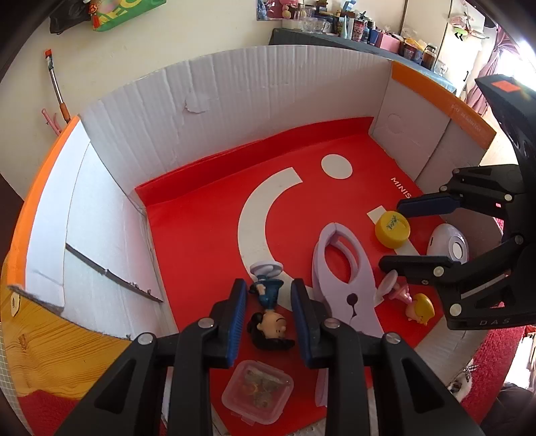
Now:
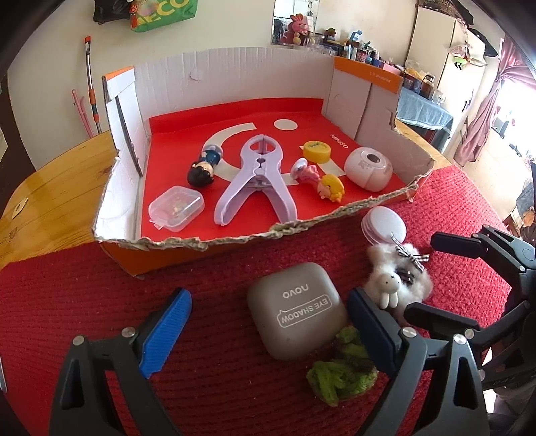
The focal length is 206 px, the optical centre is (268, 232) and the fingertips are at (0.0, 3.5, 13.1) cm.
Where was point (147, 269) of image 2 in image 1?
out of view
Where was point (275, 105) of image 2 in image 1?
[317, 134]
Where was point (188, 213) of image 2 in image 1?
[282, 405]
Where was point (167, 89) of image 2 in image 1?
[151, 136]
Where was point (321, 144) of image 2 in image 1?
[399, 218]
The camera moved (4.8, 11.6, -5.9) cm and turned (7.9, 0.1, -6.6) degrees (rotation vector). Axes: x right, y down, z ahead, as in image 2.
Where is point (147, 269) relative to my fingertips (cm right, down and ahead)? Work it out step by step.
Match in image 1: out of view, so can't triangulate
Depth ~ 11.2 cm
Right of the camera ~ -7.5 cm
Down from the camera ~ 2.3 cm
From the fingertips = (right, down, depth) - fingertips = (-7.5, 2.3, 11.2) - (0.0, 3.5, 13.1) = (-7.5, -1.2, -1.9) cm
Would closing now pinch that exact spot? no
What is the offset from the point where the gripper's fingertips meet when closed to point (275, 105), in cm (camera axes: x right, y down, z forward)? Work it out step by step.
Match in image 1: (317, 134)
Lens distortion: too large to triangulate
Depth ~ 25.5 cm
Right of the camera ~ 1.0 cm
Down from the camera ~ -18.3 cm
From the fingertips = (right, down, depth) - fingertips = (1.0, -18.3, 25.5) - (0.0, 3.5, 13.1) = (1.0, -21.8, 12.4) cm
Would closing now pinch that exact spot? no
